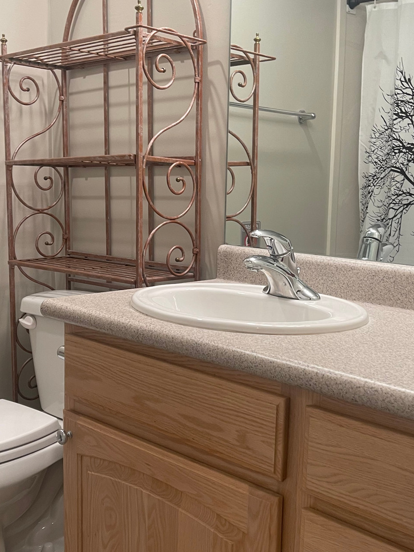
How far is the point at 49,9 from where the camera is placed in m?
2.26

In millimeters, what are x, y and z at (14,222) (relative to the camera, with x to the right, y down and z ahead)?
(-657, -182, 2243)

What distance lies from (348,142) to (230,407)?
75cm

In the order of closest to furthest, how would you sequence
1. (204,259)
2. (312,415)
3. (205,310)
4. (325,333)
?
1. (312,415)
2. (325,333)
3. (205,310)
4. (204,259)

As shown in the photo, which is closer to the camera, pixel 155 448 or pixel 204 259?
pixel 155 448

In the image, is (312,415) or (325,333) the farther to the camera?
(325,333)

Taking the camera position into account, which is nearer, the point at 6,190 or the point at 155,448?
the point at 155,448

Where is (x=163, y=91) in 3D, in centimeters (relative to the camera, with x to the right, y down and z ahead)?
(-13, -54, 190)

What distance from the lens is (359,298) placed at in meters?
1.42

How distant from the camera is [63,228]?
226 centimetres

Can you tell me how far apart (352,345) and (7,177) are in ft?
4.61

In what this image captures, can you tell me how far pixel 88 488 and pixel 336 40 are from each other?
112cm

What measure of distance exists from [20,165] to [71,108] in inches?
11.2

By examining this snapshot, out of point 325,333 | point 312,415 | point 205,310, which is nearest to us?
point 312,415

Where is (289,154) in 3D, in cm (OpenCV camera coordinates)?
(21, -30, 160)

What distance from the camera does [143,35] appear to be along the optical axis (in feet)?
5.49

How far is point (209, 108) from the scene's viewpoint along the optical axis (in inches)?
70.6

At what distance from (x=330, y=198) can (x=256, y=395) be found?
0.69 meters

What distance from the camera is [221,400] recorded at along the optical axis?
1.02 meters

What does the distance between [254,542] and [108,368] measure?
0.42m

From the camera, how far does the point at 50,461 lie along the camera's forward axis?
1707mm

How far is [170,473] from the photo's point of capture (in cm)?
112

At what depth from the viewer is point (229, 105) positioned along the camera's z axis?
173 centimetres
